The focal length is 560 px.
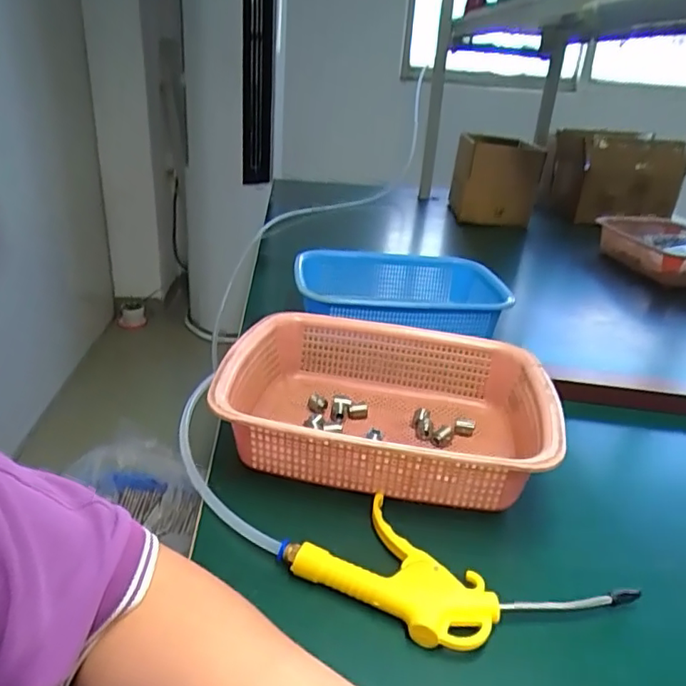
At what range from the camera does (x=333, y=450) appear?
1.460 feet

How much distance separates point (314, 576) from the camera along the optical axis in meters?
0.390

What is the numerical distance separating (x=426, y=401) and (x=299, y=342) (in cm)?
15.7

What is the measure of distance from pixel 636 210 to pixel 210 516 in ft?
4.423

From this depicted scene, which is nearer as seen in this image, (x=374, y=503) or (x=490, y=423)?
(x=374, y=503)

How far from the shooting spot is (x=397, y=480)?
45.1 cm

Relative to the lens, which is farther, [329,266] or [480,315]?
[329,266]

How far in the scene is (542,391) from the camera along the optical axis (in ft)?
1.702

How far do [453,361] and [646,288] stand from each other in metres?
0.629

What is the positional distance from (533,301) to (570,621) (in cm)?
92.9

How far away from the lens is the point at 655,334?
1.038 metres

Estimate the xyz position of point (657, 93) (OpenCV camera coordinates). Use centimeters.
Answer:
(115.8, -91.6, 207.6)

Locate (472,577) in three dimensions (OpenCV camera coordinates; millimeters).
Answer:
(90, 164, 395)

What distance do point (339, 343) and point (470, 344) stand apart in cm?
14.3

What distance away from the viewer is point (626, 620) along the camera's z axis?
0.380 metres

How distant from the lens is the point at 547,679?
1.132 ft

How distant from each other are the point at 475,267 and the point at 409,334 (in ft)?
1.048

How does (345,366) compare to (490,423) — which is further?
(345,366)

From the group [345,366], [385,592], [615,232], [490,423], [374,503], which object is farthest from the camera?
[615,232]

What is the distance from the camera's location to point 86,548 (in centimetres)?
28.7

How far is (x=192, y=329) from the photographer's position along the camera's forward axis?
9.109ft

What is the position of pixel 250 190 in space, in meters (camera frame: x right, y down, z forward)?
(-0.446, -0.739, 2.728)

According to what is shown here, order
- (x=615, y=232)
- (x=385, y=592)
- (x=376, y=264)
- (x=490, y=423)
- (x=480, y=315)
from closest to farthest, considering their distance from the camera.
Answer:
(x=385, y=592), (x=490, y=423), (x=480, y=315), (x=376, y=264), (x=615, y=232)
